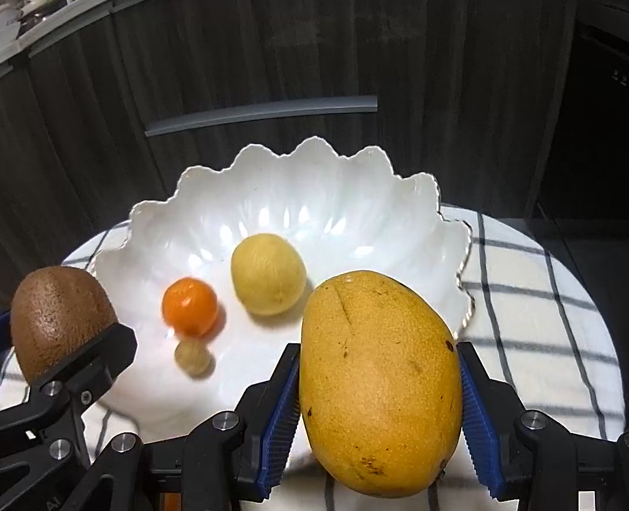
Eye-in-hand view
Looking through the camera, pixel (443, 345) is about 4 inches away.
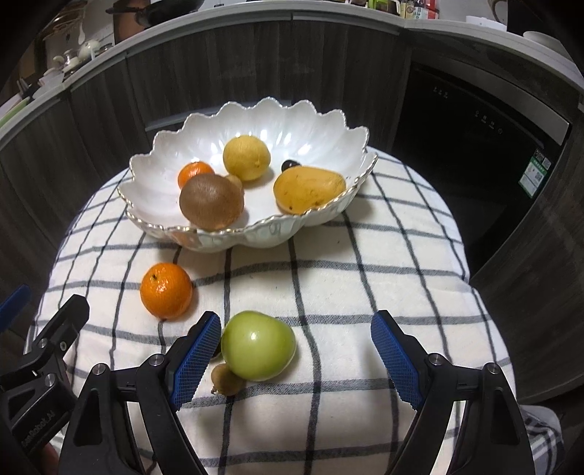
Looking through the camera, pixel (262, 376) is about 5 inches away.
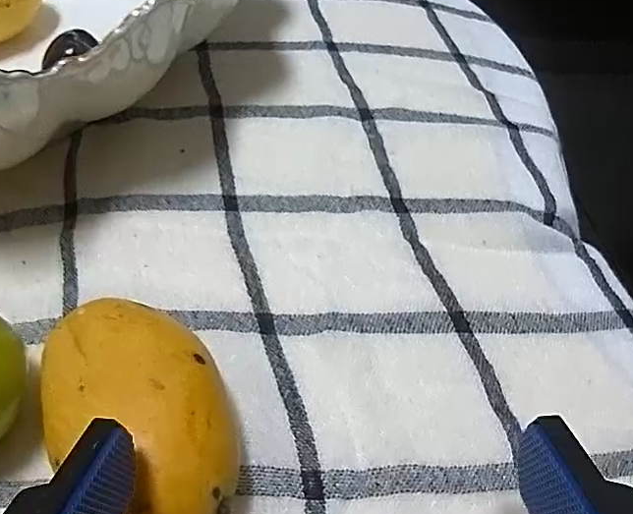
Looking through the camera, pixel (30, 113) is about 7 inches away.
